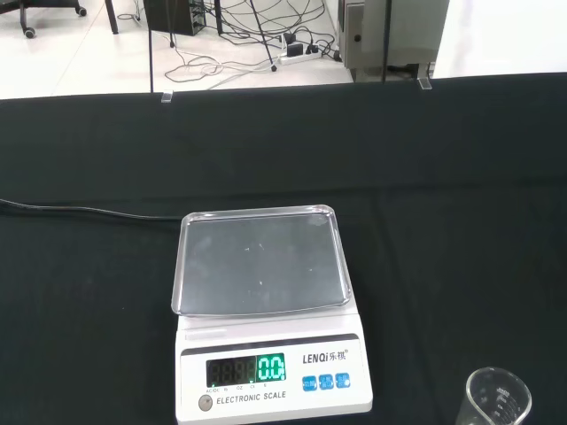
The spot at (16, 372) has a depth from the camera of 0.575 meters.
Comparing the spot at (12, 315) with the spot at (489, 155), the nearer to the camera is the spot at (12, 315).
The spot at (244, 85) lies at roughly 2.575 meters from the camera.
From where the picture was taken, the spot at (72, 246) is about 0.719 meters away.
From the look of it, the spot at (200, 375) is 0.525 meters from the camera.
